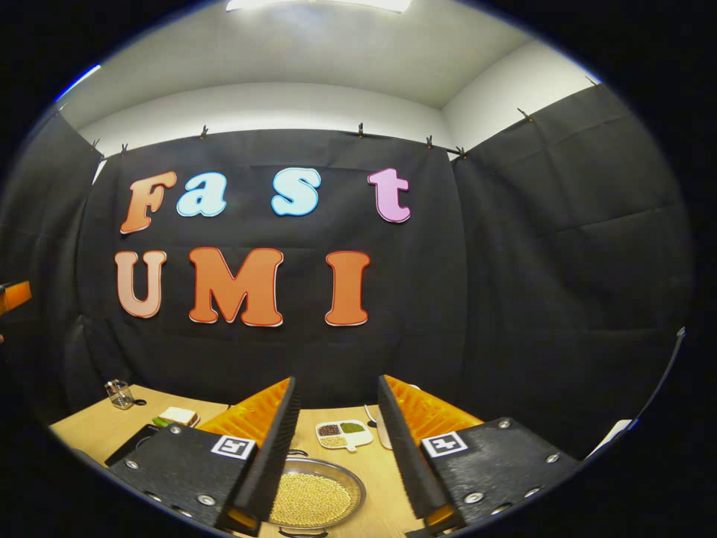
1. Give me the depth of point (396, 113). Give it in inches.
Approximately 67.6 inches.
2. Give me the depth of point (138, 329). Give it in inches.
Approximately 23.3 inches.
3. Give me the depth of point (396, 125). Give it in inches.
Approximately 66.9 inches.
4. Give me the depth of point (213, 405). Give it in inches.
Approximately 23.1 inches.
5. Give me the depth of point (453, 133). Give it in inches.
Approximately 65.7 inches.
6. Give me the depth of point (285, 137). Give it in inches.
Approximately 35.5 inches.
